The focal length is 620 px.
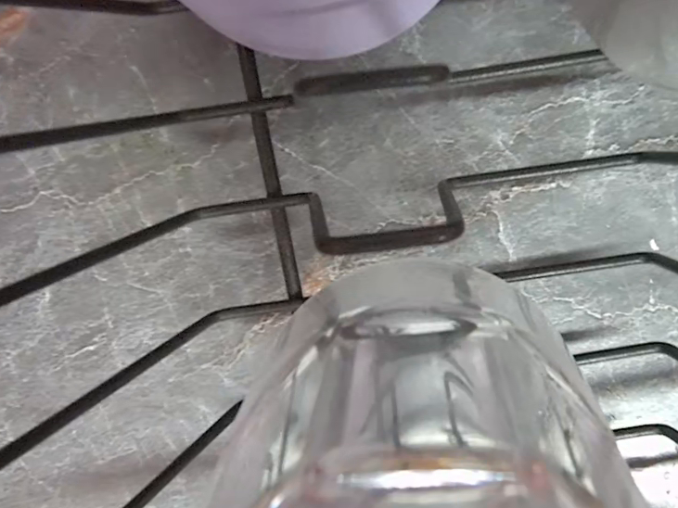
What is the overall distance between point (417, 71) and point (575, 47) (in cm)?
4.7

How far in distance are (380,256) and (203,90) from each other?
69 millimetres

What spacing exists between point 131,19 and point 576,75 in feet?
0.42

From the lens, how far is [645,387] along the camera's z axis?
0.635ft

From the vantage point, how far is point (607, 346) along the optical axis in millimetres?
192

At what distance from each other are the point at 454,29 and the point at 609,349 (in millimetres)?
105

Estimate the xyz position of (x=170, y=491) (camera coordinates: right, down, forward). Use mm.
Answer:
(-53, 73, 215)

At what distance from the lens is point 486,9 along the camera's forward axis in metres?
0.17

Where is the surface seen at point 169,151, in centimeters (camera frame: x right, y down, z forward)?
(-4.8, -2.8, 19.2)

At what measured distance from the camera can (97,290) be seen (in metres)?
0.20

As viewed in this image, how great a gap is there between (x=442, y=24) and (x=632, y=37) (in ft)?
0.20

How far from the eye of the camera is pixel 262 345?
7.93 inches

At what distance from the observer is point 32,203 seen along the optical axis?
0.654 feet

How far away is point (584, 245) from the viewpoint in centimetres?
18.6

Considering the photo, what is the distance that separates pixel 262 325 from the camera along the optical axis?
200 millimetres

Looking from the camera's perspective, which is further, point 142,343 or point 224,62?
point 142,343

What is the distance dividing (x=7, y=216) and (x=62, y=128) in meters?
0.03

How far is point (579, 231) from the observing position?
0.607 ft

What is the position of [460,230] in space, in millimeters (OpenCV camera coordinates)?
(38, -7, 188)
